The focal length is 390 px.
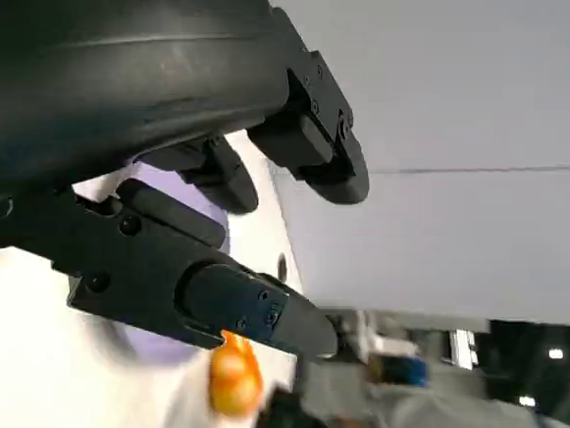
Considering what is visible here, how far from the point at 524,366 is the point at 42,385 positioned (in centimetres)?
354.3

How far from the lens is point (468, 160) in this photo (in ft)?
1.903

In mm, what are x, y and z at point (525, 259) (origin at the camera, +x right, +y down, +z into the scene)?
(431, 82, 679)

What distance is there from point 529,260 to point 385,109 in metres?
0.394

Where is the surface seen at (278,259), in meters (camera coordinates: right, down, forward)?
(-0.012, 0.084, 0.714)

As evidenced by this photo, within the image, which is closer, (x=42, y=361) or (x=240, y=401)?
(x=42, y=361)

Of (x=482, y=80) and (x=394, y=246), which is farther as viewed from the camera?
(x=394, y=246)

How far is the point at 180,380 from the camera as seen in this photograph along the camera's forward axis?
1.283 ft

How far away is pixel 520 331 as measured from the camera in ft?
9.636

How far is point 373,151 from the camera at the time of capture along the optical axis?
616 millimetres

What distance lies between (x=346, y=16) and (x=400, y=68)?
10.0 centimetres

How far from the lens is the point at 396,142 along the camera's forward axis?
593 mm

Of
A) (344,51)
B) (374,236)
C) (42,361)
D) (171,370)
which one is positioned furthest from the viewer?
(374,236)

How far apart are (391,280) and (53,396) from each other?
0.667 m

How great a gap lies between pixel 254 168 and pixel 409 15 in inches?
11.88

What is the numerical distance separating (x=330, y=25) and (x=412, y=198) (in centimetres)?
31.5

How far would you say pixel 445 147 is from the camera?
57.6 centimetres

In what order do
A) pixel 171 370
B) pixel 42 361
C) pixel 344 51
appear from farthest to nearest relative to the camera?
pixel 344 51 → pixel 171 370 → pixel 42 361

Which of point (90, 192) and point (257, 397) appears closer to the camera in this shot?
point (90, 192)

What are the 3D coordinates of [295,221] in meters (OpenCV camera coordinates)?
(0.021, 0.014, 0.763)

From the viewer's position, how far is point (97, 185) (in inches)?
11.59

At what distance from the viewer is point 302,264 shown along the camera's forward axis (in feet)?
2.770

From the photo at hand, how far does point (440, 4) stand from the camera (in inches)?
17.84
